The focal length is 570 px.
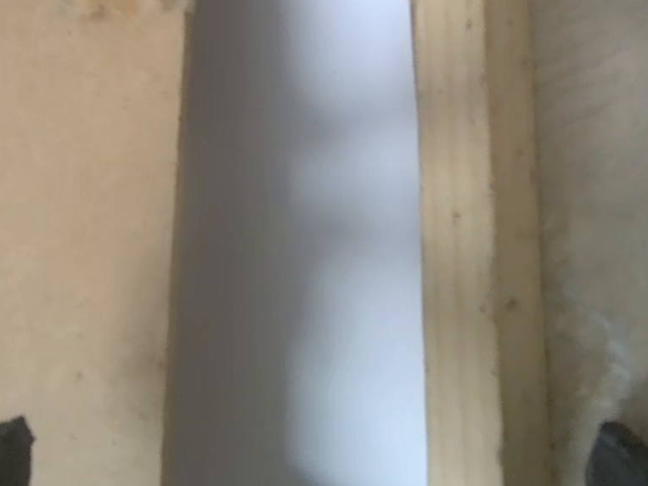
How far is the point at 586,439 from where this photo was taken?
109 mm

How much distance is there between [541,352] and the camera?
10.9 centimetres

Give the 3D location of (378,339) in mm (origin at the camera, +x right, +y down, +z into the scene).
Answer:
(12, 19, 136)

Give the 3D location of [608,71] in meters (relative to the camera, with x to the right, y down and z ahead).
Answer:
(0.051, -0.029, 0.100)

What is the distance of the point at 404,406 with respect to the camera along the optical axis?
0.132 metres

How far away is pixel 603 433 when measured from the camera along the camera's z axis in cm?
9.9

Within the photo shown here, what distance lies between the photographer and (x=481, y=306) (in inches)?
3.74

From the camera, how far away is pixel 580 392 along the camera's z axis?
4.28 inches

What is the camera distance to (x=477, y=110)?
0.307ft

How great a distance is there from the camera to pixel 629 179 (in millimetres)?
100

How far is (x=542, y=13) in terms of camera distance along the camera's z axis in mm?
106

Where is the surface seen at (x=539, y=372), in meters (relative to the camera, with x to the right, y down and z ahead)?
(0.038, 0.021, 0.109)
